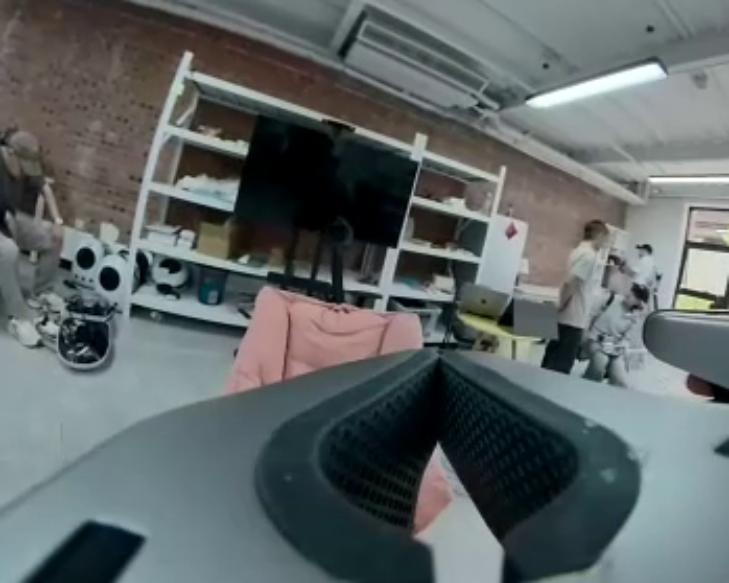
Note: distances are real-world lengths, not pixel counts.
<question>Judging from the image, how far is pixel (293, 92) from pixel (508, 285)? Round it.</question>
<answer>10 feet</answer>
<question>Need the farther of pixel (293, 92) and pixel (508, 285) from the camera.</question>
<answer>Pixel (508, 285)</answer>
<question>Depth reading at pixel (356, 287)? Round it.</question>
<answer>9 feet</answer>
